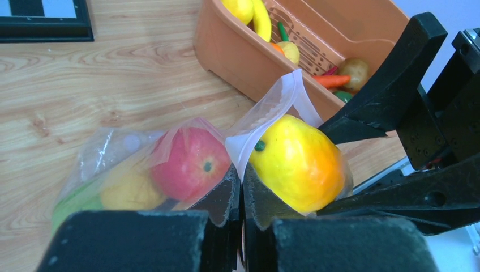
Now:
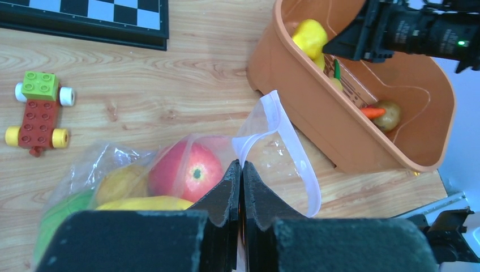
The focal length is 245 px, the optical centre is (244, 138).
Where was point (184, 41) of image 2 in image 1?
[114, 26]
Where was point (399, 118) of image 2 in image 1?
[367, 76]
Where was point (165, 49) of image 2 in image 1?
[92, 39]
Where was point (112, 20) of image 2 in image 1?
[9, 14]
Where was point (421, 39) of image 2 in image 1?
moved
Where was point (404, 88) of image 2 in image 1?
[370, 42]
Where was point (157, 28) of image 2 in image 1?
[73, 15]
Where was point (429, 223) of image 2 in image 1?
[407, 176]
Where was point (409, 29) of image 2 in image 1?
out of view
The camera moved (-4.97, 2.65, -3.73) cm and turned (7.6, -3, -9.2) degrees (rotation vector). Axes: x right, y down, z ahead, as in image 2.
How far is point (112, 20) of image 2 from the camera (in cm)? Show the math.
In image 1: (9, 14)
Lens distortion: small
With the camera's turn undone = (9, 14) rotated by (-7.6, 3, 9.2) degrees = (63, 26)
Disparity in x = 63 - 112 = -49 px
Pixels from centre = 63 - 244 = -181 px
Depth = (focal length × move right - pixels from centre × move ahead) / disparity = (245 × (-4.97) - (-181) × (-3.73)) / (-49) = (-1217.65 - 675.13) / (-49) = -1892.78 / (-49) = 38.6 cm
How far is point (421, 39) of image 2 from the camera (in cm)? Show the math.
In image 1: it moved, so can't triangulate
Estimated depth ≈ 33.0 cm
